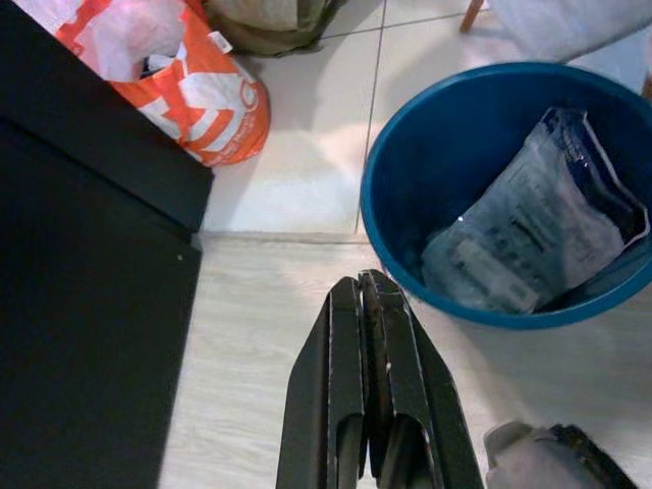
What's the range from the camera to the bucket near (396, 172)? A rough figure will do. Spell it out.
Fifty-one centimetres
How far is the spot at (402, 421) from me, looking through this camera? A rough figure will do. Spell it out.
Six centimetres
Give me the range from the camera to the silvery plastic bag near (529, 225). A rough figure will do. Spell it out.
Fifty-seven centimetres
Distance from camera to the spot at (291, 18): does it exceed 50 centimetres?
Yes
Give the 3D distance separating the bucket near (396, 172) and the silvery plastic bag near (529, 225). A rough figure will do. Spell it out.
Twenty-one centimetres
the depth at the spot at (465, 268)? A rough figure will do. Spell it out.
Sixty-three centimetres
